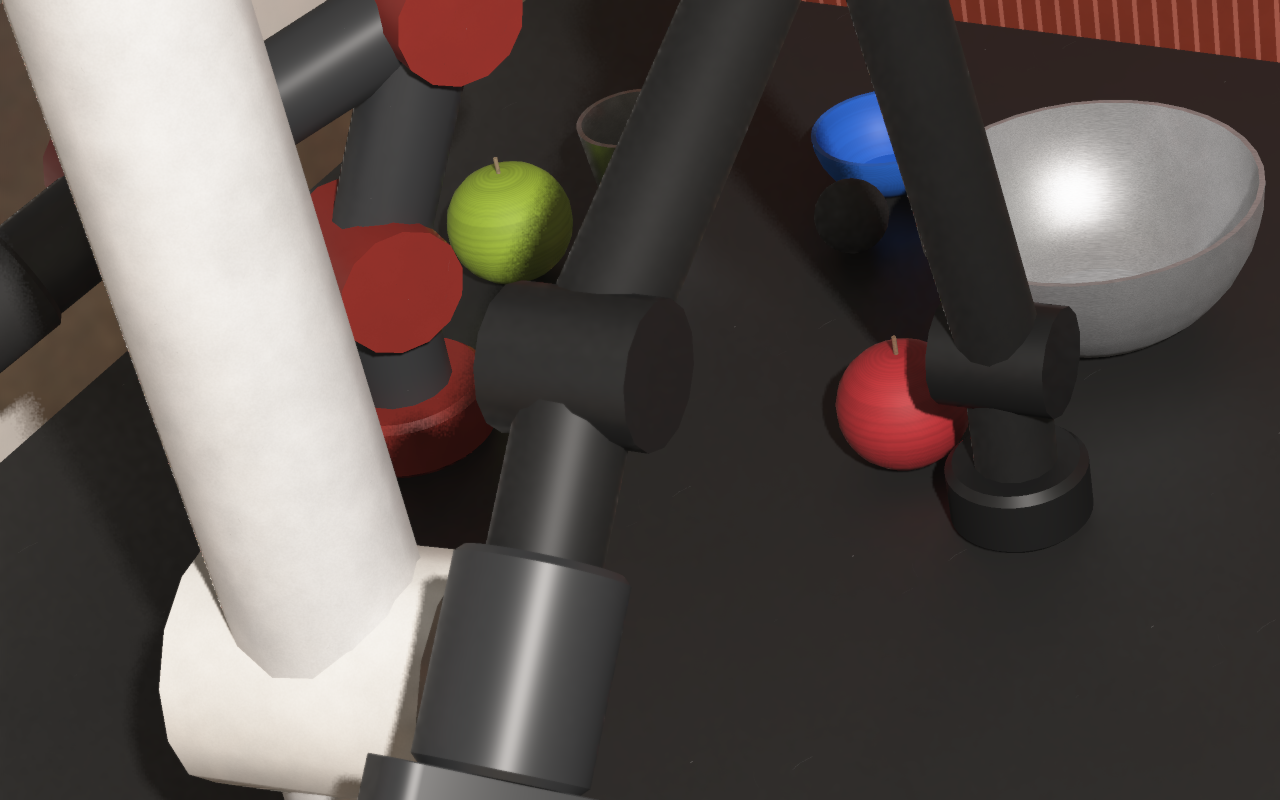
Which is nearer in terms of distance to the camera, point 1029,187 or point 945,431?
point 945,431

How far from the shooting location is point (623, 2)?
201.6cm

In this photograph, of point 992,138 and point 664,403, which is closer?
point 664,403

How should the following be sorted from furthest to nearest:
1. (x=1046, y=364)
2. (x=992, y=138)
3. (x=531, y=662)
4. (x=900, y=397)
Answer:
(x=992, y=138) → (x=900, y=397) → (x=1046, y=364) → (x=531, y=662)

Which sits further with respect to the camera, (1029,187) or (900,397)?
(1029,187)

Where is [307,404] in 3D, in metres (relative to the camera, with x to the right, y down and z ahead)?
(-0.120, 0.002, 1.081)

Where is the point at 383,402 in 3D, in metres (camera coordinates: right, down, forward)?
(-0.137, 0.001, 1.598)

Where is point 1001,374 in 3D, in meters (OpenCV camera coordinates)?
(0.171, -0.012, 1.410)

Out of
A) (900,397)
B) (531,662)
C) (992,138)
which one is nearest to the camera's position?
(531,662)

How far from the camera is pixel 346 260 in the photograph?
60.34 inches

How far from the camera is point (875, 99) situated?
1.79 metres

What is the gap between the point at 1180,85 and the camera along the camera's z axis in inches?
71.01

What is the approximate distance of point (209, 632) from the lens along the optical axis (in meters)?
1.17

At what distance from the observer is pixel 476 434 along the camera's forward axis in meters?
1.61

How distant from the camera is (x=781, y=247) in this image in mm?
1731

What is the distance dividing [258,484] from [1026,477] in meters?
0.49

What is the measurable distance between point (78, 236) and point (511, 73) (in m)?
0.53

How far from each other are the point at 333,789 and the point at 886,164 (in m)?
0.67

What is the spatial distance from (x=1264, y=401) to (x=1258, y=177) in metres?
0.12

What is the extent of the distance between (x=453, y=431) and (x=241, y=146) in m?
0.59

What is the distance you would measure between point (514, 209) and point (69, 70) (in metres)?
0.72

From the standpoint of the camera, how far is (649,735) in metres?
1.40

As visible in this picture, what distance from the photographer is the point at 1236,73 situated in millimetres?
1804
